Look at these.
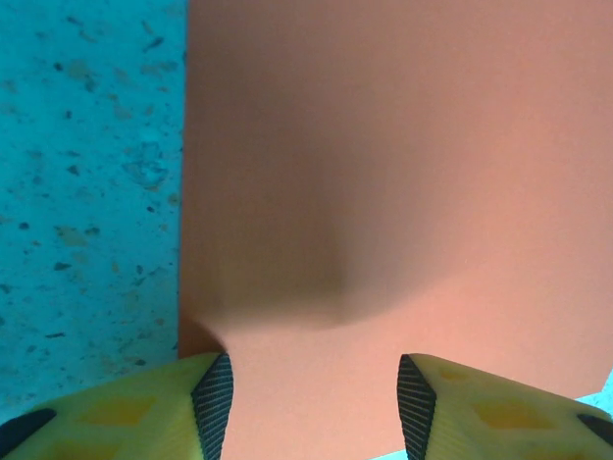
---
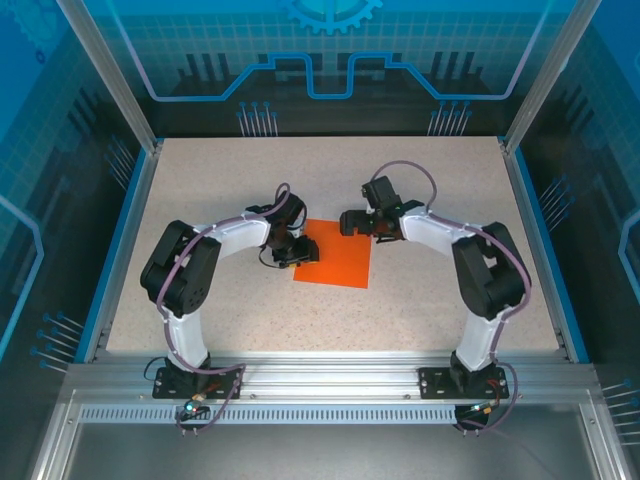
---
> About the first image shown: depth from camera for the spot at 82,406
Close to 64 mm.
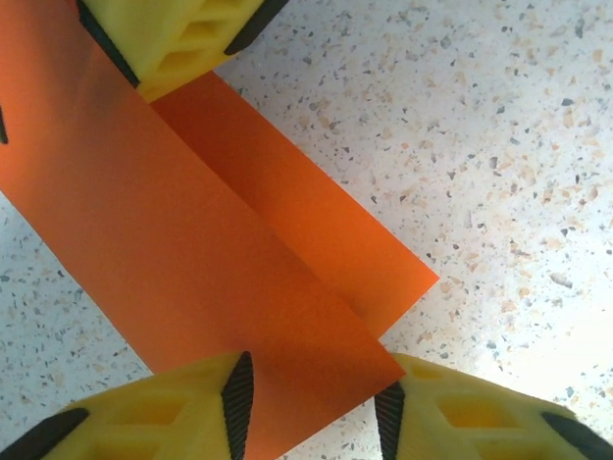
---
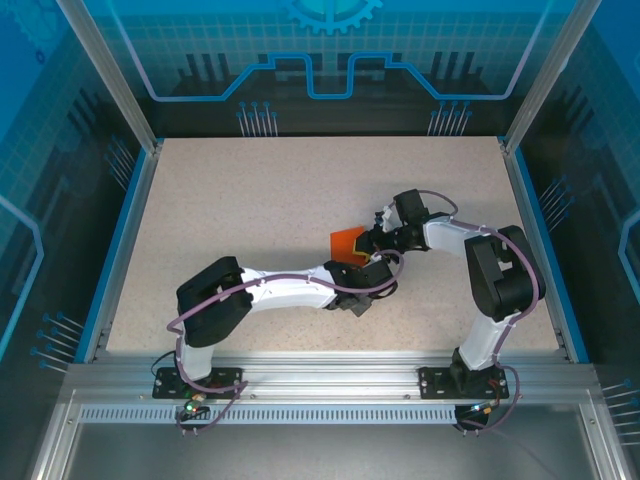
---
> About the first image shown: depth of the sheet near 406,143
Looks like 90 mm.
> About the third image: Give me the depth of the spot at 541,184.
Close to 113 mm.
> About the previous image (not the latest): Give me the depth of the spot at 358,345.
81 mm, roughly.
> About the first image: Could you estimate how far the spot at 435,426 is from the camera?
Somewhere near 66 mm.
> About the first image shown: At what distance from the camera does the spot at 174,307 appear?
It's roughly 82 mm from the lens.
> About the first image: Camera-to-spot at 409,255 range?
103 mm from the camera.
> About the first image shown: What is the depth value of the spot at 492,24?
Looks like 86 mm.
